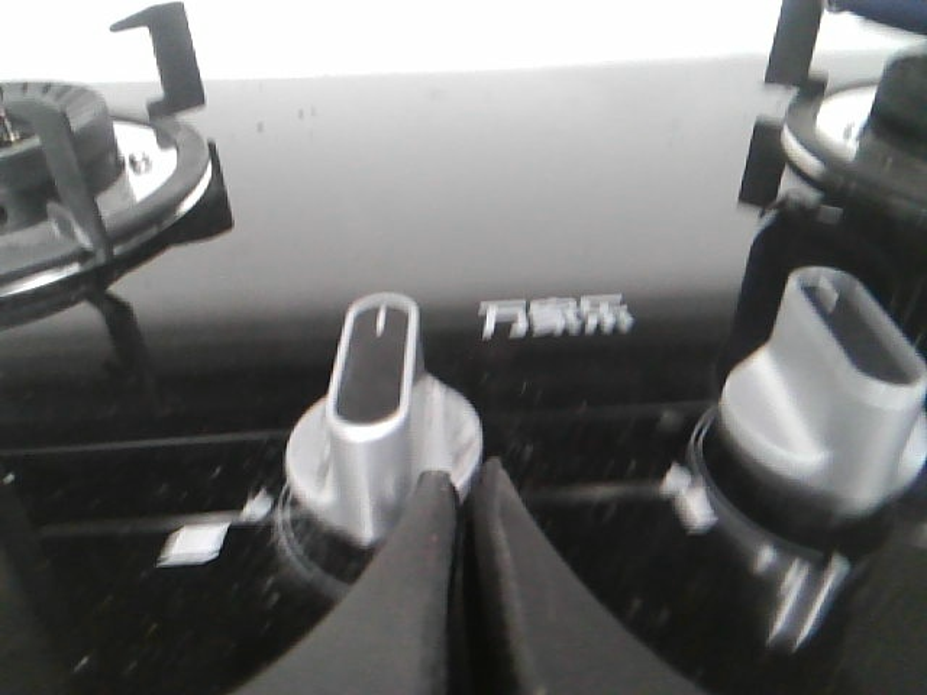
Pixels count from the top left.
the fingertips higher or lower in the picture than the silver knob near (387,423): lower
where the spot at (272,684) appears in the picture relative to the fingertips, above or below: below
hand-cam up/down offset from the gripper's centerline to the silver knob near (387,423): 0.8 centimetres up
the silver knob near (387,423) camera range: 13.0 centimetres
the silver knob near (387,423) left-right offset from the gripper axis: 1.3 centimetres left
